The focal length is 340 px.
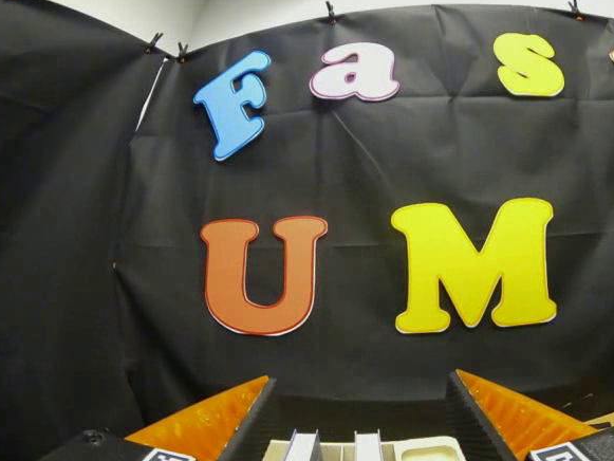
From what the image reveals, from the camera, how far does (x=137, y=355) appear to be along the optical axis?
0.69 m

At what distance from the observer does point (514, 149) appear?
0.59 m

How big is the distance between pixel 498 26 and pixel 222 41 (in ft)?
2.66

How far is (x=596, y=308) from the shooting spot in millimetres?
478

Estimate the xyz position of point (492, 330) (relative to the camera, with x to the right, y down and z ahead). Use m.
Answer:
(0.351, 0.220, 0.546)

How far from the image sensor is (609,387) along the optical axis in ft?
1.39

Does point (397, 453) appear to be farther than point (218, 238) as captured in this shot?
No

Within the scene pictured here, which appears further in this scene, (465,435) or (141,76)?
(141,76)

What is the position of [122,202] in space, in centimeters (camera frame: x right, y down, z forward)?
(-45.6, -7.8, 73.2)

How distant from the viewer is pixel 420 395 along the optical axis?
55.5 centimetres

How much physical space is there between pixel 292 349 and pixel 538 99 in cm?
84.1

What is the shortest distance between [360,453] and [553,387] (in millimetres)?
483

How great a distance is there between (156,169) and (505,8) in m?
1.07

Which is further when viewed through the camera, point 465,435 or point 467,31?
point 467,31

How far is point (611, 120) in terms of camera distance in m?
0.50

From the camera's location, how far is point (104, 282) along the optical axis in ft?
2.21

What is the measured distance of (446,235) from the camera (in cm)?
59.9

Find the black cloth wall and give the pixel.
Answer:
(34, 254)
